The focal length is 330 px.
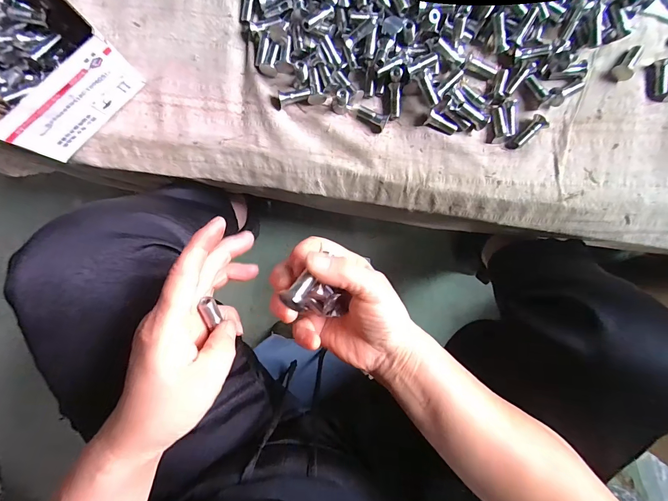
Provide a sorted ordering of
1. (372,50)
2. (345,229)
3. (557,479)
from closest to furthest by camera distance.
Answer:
(557,479) < (372,50) < (345,229)

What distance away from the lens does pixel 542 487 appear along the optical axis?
223mm

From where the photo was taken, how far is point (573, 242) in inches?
16.97

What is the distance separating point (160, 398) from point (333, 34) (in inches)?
14.51

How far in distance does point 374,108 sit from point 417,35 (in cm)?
8.7

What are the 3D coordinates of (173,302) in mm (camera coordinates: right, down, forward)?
(-97, 31, 203)

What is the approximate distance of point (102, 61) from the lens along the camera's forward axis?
0.309 meters

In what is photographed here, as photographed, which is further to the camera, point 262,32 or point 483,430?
point 262,32

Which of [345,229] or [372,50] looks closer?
[372,50]

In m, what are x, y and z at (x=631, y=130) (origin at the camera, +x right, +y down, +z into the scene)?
(0.323, -0.131, 0.365)

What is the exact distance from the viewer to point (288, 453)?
327 mm

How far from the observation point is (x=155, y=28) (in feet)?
1.211

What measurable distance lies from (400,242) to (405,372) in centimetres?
41.0

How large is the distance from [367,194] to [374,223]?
0.850 feet

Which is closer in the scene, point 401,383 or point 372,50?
point 401,383

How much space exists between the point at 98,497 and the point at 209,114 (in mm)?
343

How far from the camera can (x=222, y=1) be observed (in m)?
0.368

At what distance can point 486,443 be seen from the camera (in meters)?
0.235

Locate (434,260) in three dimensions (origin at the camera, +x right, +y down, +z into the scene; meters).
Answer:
(0.194, 0.020, 0.649)

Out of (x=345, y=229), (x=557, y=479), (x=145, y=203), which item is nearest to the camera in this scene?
(x=557, y=479)

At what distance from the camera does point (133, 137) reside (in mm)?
364

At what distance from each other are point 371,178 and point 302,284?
185 mm

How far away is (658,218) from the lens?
14.62 inches
